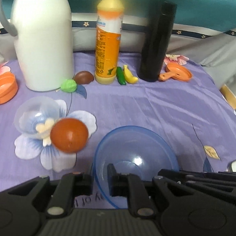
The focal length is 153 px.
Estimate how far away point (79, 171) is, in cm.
24.9
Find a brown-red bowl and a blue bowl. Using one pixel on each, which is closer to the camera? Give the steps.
Brown-red bowl: pixel (69, 135), depth ≈ 24.3 cm
Blue bowl: pixel (137, 154), depth ≈ 18.6 cm
Depths: 18.6 < 24.3
Closer to the camera: blue bowl
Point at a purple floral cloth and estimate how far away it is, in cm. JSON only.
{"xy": [160, 112], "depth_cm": 33.0}
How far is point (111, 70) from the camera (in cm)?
34.4
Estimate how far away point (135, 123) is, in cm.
31.1
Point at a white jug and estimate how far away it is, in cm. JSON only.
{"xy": [42, 43], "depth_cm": 25.9}
